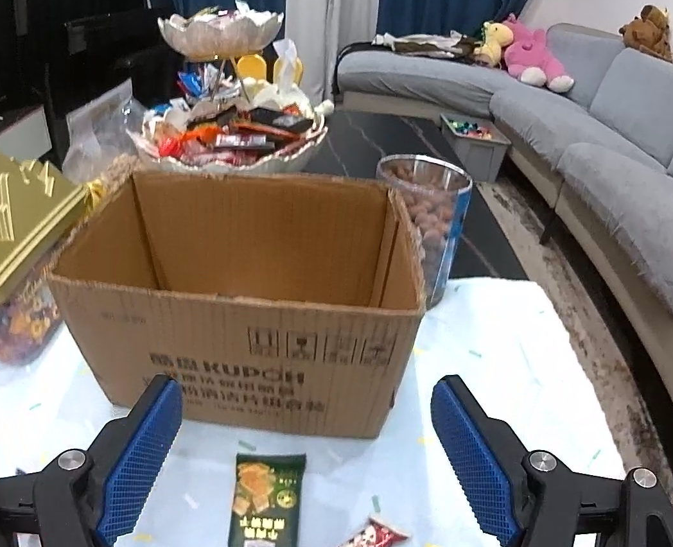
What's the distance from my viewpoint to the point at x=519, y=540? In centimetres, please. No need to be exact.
6 centimeters.
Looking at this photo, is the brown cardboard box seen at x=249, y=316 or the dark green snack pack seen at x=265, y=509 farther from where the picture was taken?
The dark green snack pack.
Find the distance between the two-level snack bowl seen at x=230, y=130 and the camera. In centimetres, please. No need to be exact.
48 centimeters.
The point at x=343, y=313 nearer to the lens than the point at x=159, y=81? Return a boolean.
True
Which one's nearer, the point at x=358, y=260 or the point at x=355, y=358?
The point at x=355, y=358.
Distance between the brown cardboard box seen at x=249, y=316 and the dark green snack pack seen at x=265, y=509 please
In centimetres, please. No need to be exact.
14 centimeters.
